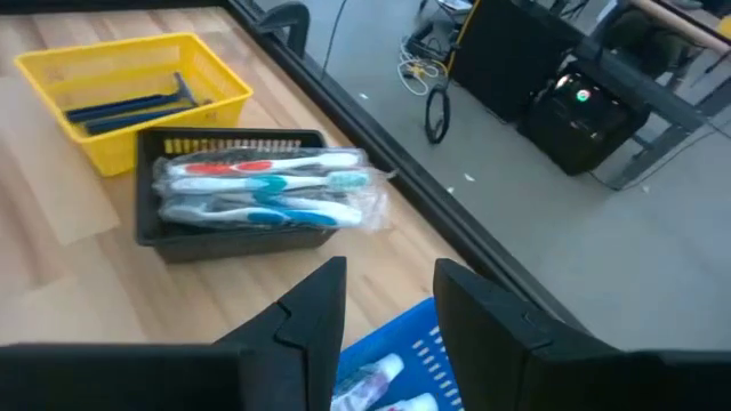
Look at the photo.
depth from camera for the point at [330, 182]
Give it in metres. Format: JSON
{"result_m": 0.30}
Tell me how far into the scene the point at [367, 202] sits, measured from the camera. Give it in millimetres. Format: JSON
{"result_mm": 286}
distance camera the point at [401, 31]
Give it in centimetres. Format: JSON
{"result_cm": 282}
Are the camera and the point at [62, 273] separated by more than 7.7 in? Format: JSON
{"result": true}
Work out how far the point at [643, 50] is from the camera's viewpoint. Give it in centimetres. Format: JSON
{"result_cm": 262}
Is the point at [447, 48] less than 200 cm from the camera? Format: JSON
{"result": false}
